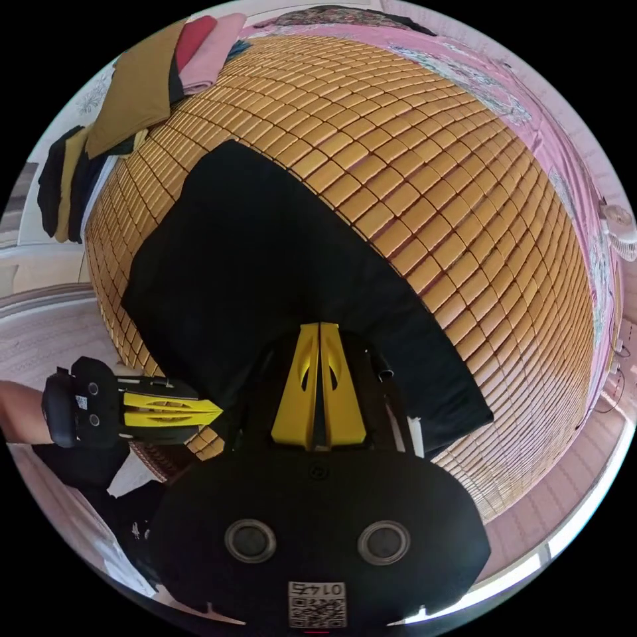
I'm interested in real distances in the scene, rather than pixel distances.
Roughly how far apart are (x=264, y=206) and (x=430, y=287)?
0.179 m

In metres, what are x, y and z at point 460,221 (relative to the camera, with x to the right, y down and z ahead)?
(0.147, -0.107, 0.142)

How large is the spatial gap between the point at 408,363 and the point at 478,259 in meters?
0.135

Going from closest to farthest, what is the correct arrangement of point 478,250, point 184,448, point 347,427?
point 347,427, point 478,250, point 184,448

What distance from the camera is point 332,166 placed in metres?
0.148

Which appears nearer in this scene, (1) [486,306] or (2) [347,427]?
(2) [347,427]

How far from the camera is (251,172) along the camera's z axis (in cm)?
14.8

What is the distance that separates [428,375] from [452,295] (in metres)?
0.084

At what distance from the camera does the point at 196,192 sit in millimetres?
157

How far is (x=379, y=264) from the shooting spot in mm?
153

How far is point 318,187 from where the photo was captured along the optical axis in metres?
0.154

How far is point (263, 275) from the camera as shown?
0.167 m

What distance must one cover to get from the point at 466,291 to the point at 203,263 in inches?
10.94

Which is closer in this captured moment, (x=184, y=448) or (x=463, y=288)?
(x=463, y=288)

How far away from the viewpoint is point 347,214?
0.156 metres

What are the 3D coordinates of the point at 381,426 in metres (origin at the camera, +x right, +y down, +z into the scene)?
(0.023, 0.037, 0.060)

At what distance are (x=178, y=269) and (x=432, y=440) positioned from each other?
36.2 cm

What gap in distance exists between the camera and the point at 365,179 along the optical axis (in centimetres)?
14.8

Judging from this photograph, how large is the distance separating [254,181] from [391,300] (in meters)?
0.181

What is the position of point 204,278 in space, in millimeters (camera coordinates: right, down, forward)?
(-123, -50, 174)

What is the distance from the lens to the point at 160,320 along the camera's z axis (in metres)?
0.191

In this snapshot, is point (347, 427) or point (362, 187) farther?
point (362, 187)

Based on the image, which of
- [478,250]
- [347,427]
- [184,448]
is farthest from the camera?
[184,448]
